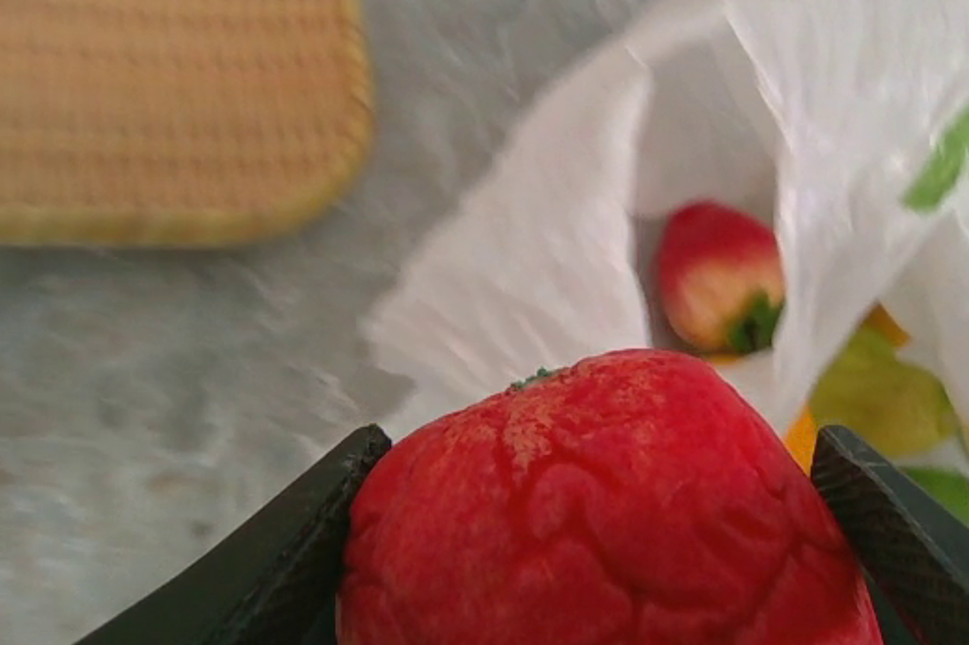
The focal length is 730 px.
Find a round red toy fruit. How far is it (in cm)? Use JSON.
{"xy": [604, 511], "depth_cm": 5.9}
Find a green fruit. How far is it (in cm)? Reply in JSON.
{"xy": [895, 403], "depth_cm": 27.9}
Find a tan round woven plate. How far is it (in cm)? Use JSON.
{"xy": [187, 77], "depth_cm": 24.6}
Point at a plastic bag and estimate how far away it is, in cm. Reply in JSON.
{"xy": [820, 81], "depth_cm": 18.1}
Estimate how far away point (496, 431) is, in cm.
6.8
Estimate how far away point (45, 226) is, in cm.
20.0
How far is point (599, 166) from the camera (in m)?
0.150
